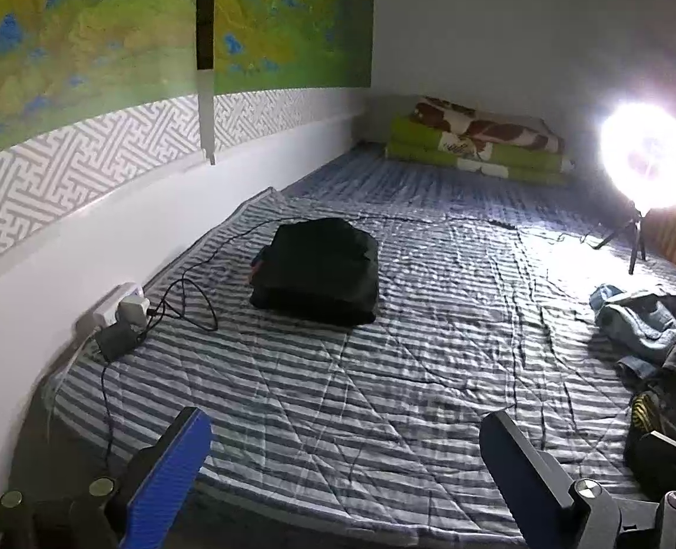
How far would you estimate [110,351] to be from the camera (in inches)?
20.32

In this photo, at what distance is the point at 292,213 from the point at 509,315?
662 mm

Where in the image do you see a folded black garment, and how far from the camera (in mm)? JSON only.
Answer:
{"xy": [321, 272], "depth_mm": 661}

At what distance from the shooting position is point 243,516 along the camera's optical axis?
0.328 meters

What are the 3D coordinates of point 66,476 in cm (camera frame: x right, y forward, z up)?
(-41.1, 37.3, -29.0)

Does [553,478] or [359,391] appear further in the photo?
[359,391]

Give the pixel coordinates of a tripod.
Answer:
(649,166)

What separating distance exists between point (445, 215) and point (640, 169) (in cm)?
61.7

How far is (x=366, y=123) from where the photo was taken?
6.905 ft

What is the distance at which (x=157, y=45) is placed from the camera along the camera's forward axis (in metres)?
0.541

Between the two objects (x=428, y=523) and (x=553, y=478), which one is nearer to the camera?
(x=553, y=478)

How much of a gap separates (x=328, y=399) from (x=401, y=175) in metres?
1.222

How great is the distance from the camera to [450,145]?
1.606 metres

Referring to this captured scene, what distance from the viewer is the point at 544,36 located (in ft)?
5.000

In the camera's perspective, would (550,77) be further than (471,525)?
Yes

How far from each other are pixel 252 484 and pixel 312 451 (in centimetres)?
8.3

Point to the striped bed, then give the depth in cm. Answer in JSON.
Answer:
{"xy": [402, 378], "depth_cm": 49.8}

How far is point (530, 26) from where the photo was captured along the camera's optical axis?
4.982 feet

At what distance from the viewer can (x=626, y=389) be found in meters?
0.437

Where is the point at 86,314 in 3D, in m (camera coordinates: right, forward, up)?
(-0.467, 0.562, -0.063)
